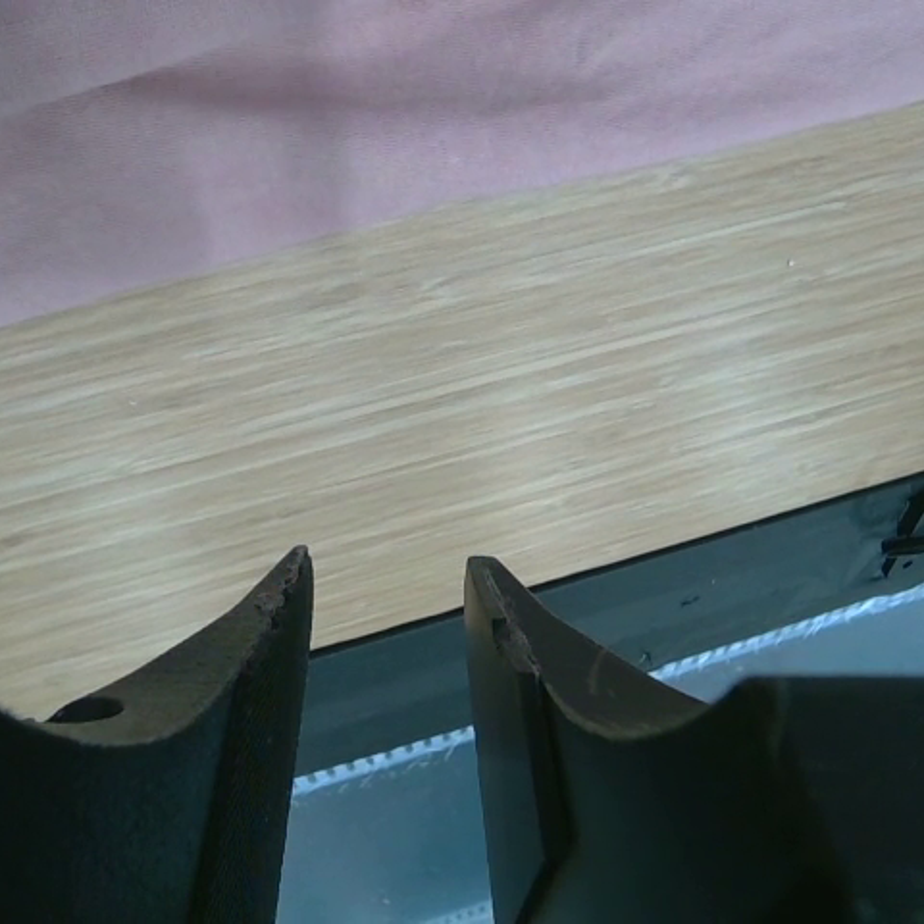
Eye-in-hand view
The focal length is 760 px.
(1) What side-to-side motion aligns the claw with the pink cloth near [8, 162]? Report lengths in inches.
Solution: left 3.5
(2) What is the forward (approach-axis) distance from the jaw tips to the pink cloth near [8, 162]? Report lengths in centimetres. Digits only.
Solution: 8.2
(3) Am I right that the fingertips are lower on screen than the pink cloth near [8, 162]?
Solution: yes
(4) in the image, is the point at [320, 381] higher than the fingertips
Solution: yes
